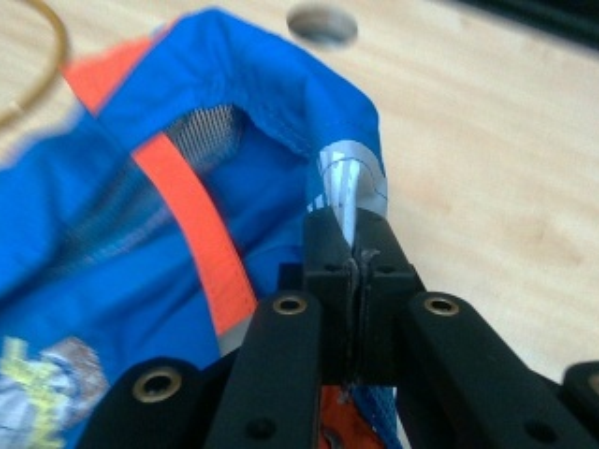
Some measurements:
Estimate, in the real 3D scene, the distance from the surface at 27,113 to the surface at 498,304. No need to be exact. It comes to 254 millimeters.
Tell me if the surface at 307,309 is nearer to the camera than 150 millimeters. yes
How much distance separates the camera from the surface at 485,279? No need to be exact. Approximately 190 millimeters.
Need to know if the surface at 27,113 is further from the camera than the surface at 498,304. yes
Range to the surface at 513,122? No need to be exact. It's roughly 250 millimeters from the lens.
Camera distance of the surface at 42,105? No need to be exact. It's 217 millimeters away.
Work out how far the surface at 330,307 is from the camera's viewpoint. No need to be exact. Roughly 80 millimeters.
